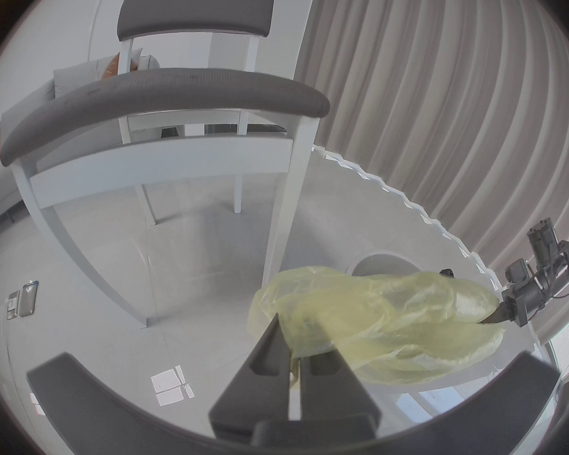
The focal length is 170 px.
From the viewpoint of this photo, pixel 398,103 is 87.2 centimetres away.
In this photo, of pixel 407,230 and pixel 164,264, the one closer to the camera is pixel 164,264.
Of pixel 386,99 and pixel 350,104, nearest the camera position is pixel 386,99.
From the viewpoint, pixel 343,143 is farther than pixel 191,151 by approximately 127.1 centimetres.
